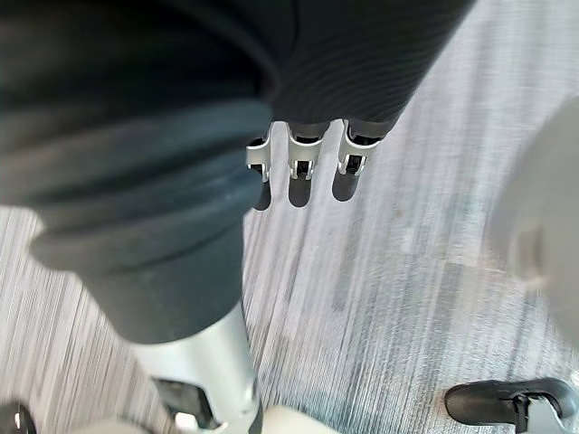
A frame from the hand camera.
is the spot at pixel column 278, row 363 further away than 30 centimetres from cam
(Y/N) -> Y.
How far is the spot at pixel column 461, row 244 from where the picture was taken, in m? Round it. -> 0.50 metres.
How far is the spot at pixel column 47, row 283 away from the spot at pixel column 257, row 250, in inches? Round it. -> 36 inches.
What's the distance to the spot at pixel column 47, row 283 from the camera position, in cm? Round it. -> 103 centimetres.
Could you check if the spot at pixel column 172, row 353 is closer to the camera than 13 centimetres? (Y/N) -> Y.
